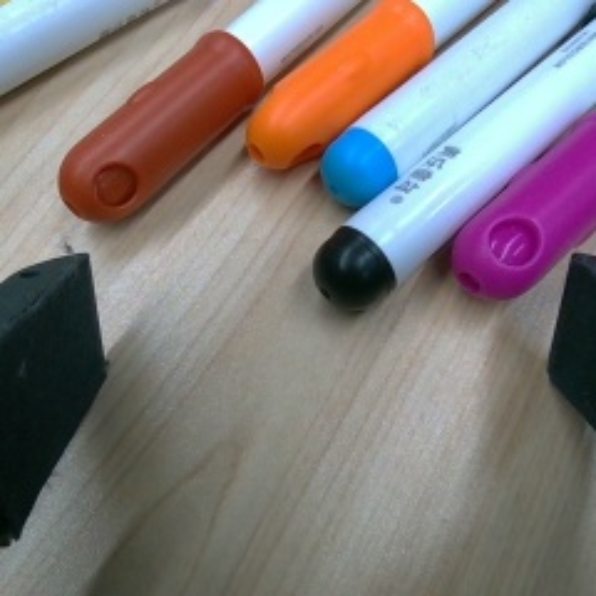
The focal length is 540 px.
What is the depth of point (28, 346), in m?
0.07
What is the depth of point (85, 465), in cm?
9.2
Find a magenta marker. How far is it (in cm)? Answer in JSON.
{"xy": [559, 202], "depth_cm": 9.5}
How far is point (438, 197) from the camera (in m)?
0.10
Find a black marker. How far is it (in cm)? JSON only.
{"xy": [351, 264], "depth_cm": 9.3}
